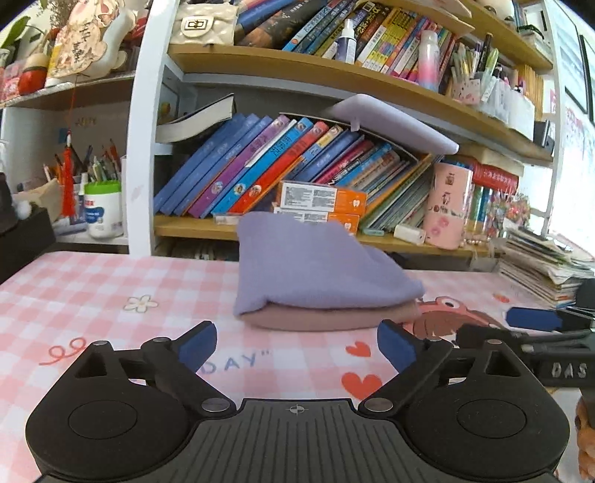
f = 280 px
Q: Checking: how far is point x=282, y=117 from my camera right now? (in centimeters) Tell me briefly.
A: Roughly 43.6 cm from the viewpoint.
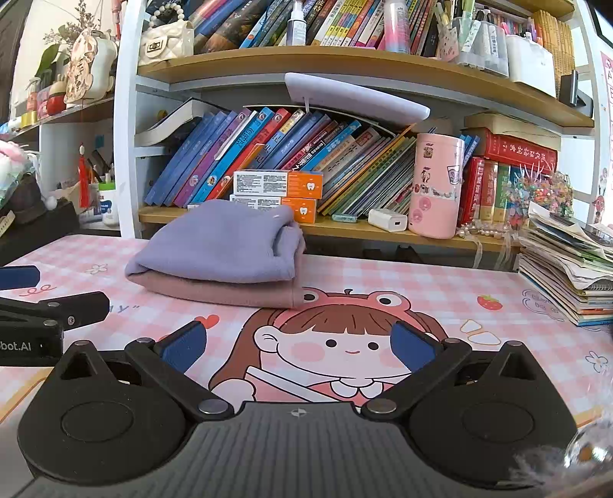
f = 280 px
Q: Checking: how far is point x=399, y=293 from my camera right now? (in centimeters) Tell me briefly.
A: Roughly 32.8 cm from the viewpoint.
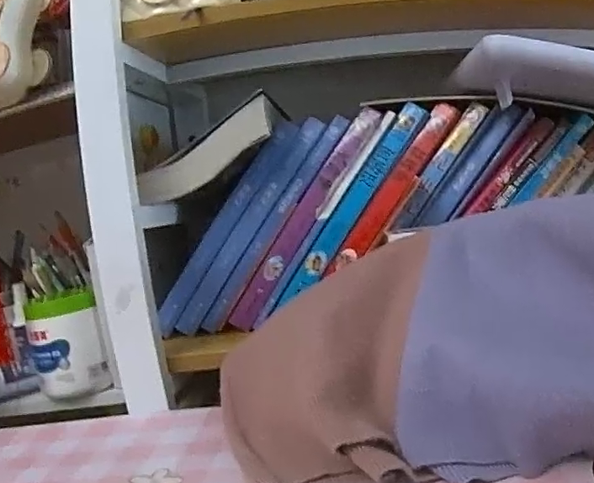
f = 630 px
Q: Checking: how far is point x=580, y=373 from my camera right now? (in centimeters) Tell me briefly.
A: Roughly 29.1 cm from the viewpoint.
